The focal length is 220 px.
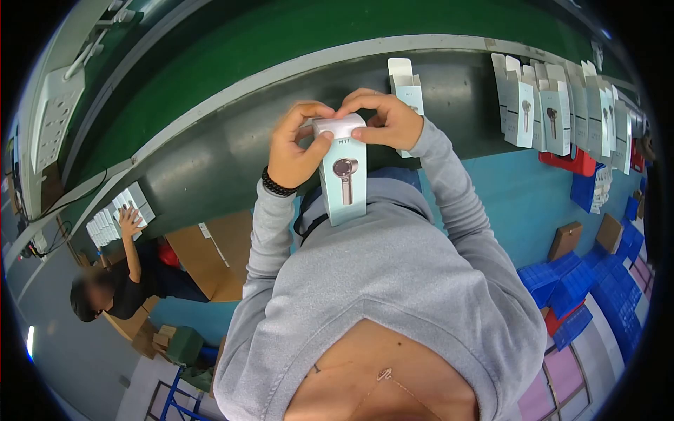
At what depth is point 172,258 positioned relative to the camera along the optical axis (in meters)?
1.161

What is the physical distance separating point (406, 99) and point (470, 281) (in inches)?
14.92

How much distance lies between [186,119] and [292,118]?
1.499 ft

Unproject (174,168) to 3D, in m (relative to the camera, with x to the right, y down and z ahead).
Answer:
(-0.500, -0.150, 0.543)

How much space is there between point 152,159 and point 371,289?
0.758m

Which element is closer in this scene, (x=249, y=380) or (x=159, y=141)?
(x=249, y=380)

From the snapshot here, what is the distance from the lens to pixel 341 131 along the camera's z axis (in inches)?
9.54

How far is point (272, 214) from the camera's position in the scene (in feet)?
0.962

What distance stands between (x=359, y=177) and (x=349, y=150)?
4.7 centimetres

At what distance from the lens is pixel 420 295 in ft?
0.557

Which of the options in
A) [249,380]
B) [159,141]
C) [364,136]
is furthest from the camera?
[159,141]

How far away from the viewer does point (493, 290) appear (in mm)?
164

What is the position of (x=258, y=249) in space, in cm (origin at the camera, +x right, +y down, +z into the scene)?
(-11.4, 5.4, 32.6)

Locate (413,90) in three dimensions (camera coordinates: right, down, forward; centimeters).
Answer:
(17.3, -26.5, 37.7)

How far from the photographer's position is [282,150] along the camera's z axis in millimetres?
238

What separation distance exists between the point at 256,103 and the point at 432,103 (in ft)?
1.412

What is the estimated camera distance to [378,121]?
0.286 m

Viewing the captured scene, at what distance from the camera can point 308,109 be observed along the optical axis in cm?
22.0

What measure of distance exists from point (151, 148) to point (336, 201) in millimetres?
658

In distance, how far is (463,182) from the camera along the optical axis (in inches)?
10.69

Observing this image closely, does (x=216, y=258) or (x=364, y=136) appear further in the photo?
(x=216, y=258)

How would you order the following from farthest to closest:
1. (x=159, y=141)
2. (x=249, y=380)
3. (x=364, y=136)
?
1. (x=159, y=141)
2. (x=364, y=136)
3. (x=249, y=380)
